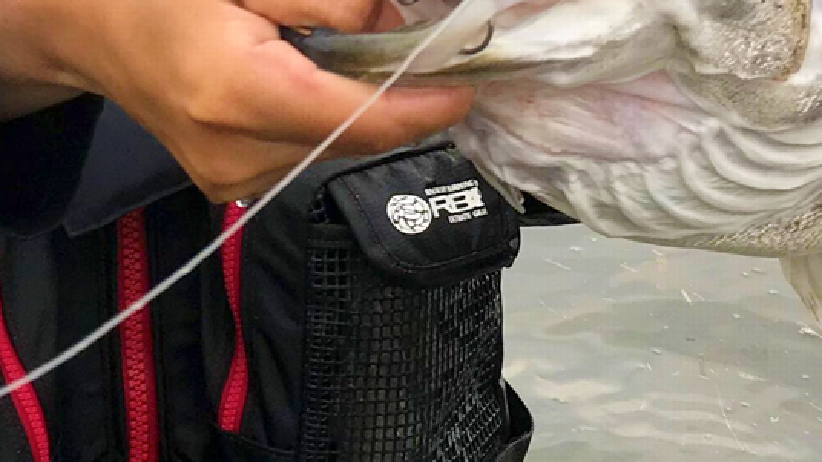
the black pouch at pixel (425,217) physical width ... 125mm
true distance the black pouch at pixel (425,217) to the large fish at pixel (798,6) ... 331mm
